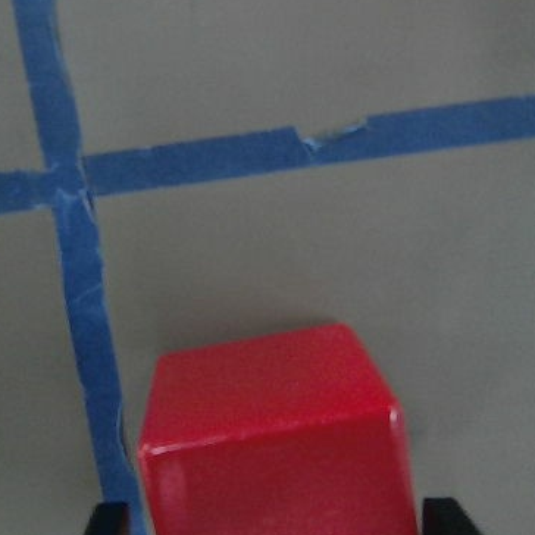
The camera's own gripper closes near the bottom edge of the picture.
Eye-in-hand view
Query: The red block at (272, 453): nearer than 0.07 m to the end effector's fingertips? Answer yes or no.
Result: Yes
